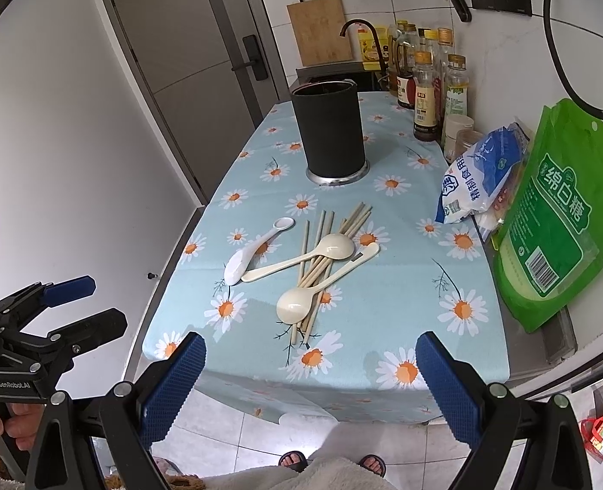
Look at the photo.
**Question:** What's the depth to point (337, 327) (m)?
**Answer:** Approx. 0.278 m.

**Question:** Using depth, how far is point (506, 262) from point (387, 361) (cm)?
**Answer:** Approx. 18.2 cm.

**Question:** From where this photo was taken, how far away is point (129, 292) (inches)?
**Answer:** Approx. 53.2 in.

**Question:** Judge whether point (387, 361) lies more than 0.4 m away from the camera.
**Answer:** No.

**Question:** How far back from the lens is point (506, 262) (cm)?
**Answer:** Approx. 23.9 cm.

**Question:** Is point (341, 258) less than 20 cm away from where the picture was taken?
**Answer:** No.

